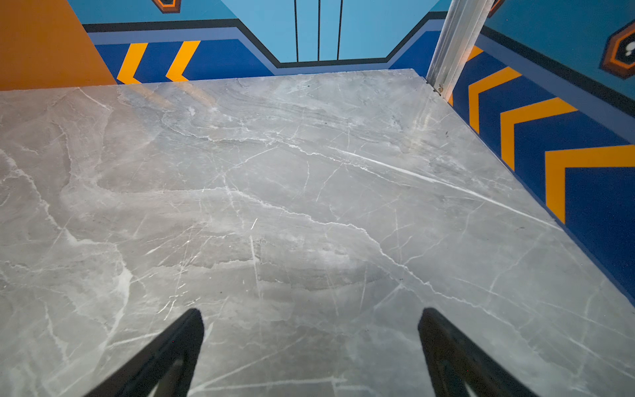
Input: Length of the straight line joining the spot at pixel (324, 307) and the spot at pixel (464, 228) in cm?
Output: About 14.2 centimeters
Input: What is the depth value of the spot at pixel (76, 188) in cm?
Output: About 23.3 centimeters
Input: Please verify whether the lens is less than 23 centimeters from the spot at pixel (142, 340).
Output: Yes
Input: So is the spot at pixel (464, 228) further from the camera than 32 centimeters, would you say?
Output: No
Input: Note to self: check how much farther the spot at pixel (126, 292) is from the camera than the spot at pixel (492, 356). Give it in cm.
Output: About 2.6 centimeters
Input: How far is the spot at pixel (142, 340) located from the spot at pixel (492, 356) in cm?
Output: About 22.9 centimeters
